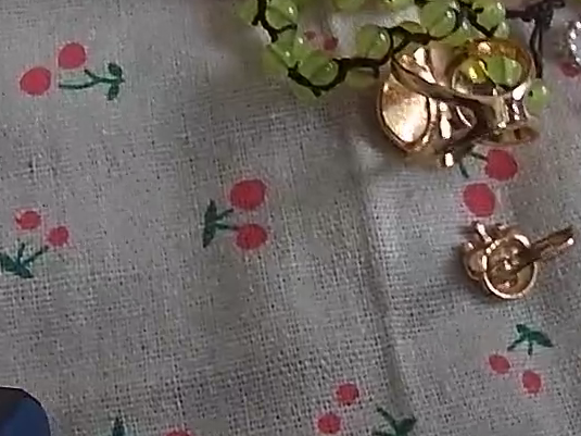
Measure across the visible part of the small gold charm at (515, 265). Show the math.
Real size ≈ 1.2 cm
Edge pixels: (514, 299), (518, 230)
Apparent size = √((518 - 514)² + (299 - 230)²) = 69 px
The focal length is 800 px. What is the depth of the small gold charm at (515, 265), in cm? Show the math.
Distance = focal length × real size / apparent size = 800 × 1.2 / 69 = 13.9 cm
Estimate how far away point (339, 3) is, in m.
0.151
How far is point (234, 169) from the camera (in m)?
0.136
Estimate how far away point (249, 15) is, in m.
0.149
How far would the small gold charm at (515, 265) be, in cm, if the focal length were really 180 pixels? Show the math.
Distance = focal length × real size / apparent size = 180 × 1.2 / 69 = 3.1 cm
